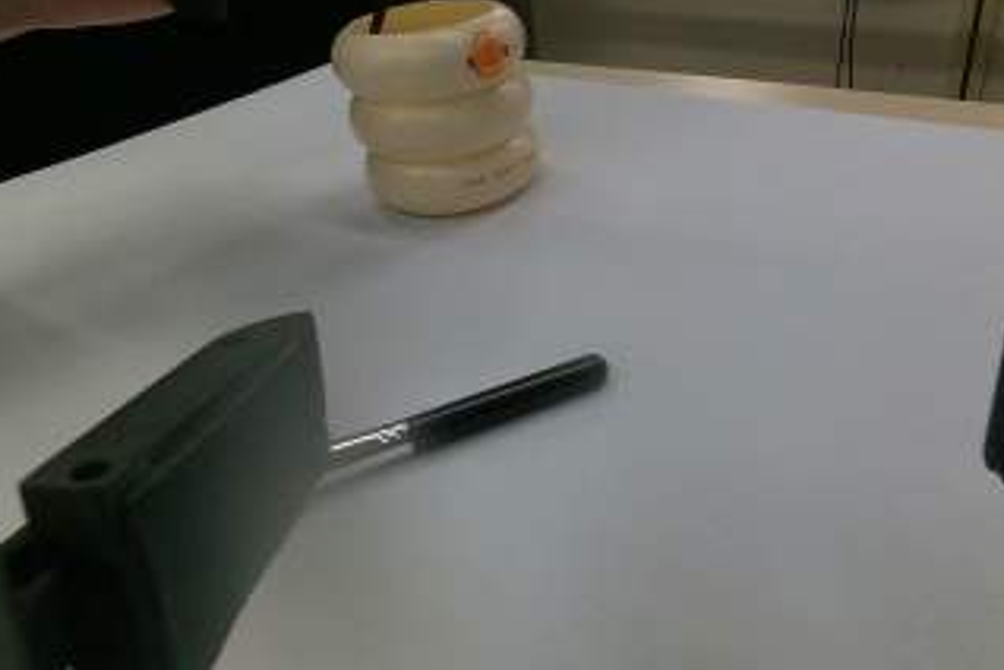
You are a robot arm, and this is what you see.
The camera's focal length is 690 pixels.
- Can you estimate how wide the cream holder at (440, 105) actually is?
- About 3.8 in, judging by the image.
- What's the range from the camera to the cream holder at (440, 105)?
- Approximately 13.6 in.
